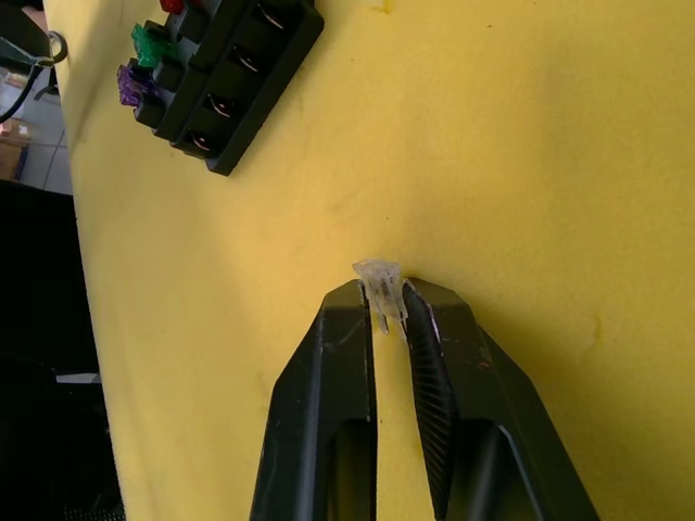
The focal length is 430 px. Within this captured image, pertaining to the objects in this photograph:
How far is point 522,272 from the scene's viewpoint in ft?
0.28

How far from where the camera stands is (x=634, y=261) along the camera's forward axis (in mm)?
73

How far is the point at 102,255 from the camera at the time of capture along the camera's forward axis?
25.8 cm

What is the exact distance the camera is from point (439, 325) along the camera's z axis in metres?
0.07

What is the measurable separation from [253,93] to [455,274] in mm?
97

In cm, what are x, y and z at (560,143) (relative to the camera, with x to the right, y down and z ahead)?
(4.1, -2.2, 8.2)

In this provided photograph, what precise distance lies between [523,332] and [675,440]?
0.03 m

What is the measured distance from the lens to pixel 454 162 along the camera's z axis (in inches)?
3.82

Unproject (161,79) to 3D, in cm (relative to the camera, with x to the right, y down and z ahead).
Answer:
(-6.0, -5.8, 13.6)

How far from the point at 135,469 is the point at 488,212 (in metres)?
0.20

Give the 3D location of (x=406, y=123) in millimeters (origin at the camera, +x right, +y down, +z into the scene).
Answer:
(15, -34, 107)

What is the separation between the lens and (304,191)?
13.3cm

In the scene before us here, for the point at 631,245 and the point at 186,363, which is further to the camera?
the point at 186,363

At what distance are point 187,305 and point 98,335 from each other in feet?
0.37

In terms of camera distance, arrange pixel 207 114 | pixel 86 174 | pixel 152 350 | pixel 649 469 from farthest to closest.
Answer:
pixel 86 174 > pixel 152 350 > pixel 207 114 > pixel 649 469

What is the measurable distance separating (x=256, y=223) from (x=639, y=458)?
12.2 cm

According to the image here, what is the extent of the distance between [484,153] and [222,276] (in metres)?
0.11

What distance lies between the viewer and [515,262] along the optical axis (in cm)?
8.6

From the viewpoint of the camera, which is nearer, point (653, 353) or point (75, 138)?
point (653, 353)

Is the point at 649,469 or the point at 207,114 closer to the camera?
the point at 649,469

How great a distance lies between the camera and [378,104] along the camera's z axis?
114 millimetres

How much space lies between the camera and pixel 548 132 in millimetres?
83

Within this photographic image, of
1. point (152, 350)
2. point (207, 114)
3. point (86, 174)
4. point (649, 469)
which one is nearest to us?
point (649, 469)
